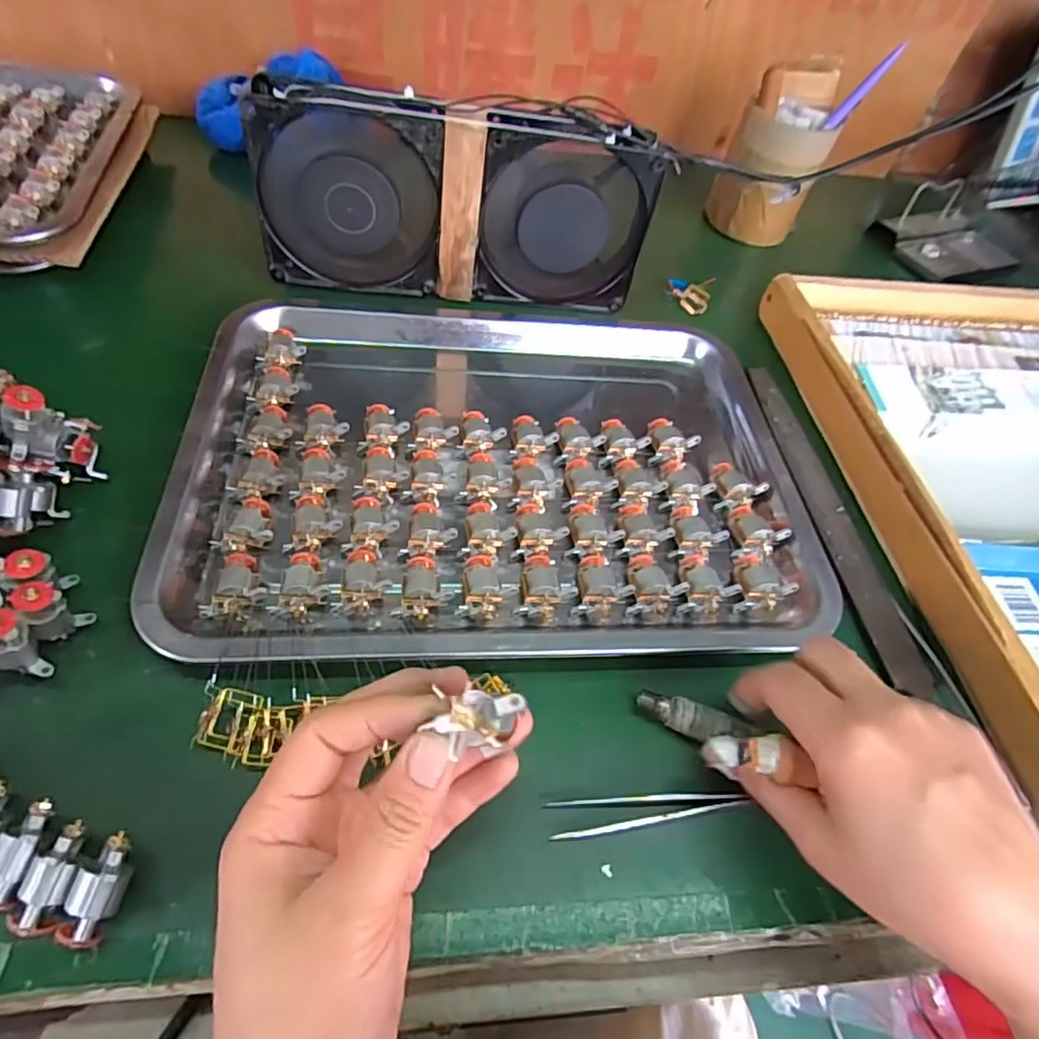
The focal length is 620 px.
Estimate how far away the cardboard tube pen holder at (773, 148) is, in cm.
55.4
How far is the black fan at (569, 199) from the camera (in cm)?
44.4
